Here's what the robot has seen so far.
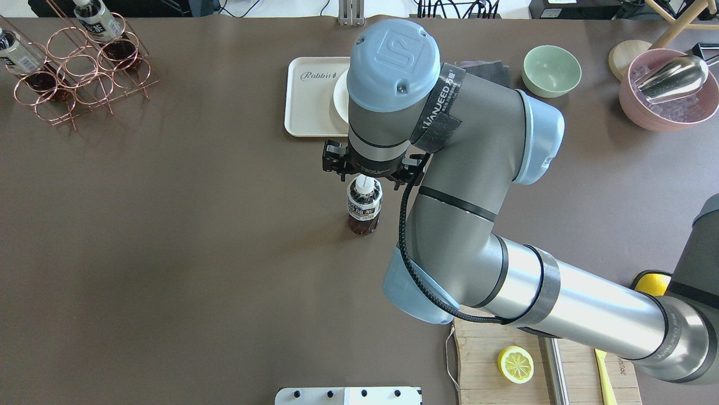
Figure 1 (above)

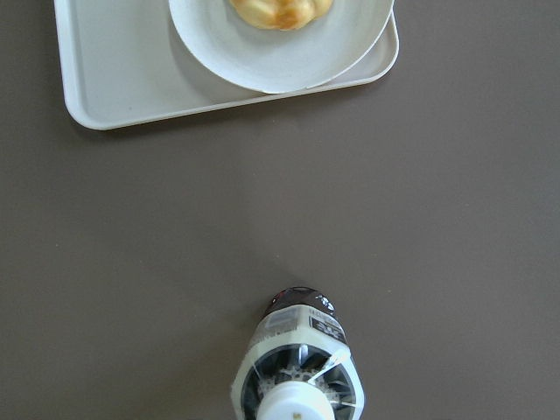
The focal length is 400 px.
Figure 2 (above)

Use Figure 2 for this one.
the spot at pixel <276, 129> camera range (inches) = 14.6
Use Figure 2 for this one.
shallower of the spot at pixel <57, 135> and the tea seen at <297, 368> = tea seen at <297, 368>
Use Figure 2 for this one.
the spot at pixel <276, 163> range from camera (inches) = 14.5
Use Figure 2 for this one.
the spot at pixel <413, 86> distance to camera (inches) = 14.4
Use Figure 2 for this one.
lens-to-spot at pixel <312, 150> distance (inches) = 14.5
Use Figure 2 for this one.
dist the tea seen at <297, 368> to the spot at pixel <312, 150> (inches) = 9.0
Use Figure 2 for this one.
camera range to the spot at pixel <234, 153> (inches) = 14.6
